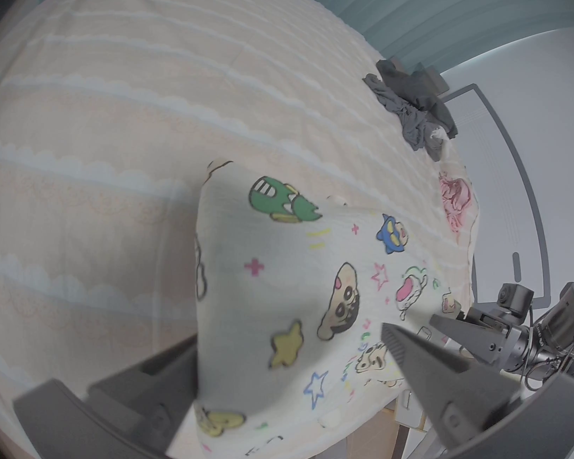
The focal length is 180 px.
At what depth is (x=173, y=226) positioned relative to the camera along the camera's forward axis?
111 millimetres

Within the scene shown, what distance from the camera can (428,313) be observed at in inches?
5.92

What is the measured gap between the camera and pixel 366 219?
0.468 ft

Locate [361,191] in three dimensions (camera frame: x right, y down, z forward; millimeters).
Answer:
(98, -51, 228)

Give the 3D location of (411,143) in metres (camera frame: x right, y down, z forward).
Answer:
(0.351, -0.252, 0.422)

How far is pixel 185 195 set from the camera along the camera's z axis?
119 mm

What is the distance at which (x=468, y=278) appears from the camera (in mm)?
592

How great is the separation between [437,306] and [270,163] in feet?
0.772

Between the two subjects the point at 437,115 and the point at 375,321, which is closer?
the point at 375,321

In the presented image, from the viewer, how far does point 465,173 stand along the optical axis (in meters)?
0.623

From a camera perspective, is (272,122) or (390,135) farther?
(390,135)

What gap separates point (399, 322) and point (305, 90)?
12.23 inches

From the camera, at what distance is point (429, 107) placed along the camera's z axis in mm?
413

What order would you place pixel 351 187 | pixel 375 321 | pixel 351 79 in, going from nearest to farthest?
1. pixel 375 321
2. pixel 351 187
3. pixel 351 79

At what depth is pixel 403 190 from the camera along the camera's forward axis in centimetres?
31.1

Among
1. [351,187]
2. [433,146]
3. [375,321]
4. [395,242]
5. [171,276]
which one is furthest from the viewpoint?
[433,146]

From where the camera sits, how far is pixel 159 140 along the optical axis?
0.117 m

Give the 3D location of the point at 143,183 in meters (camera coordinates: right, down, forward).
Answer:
(-0.098, -0.032, 0.105)

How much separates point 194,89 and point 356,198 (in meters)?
0.215

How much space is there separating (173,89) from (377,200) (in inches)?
10.93

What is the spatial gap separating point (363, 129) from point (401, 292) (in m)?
0.272

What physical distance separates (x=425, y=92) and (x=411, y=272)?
616 millimetres

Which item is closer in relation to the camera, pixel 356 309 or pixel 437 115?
pixel 356 309
